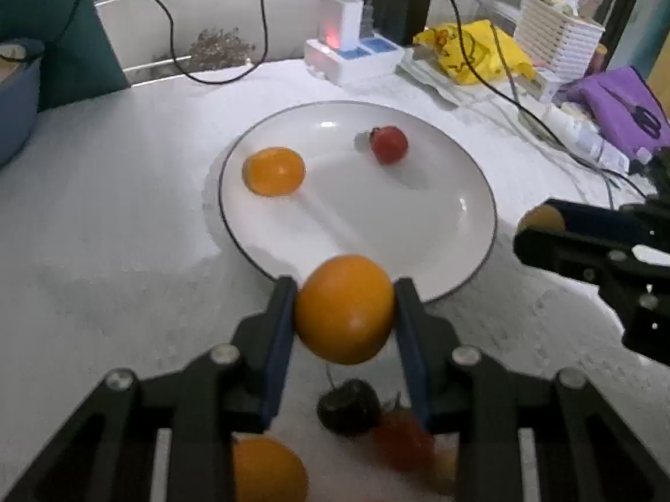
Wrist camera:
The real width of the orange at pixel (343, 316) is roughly 1.2 inches.
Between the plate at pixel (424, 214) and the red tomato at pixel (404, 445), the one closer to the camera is the red tomato.
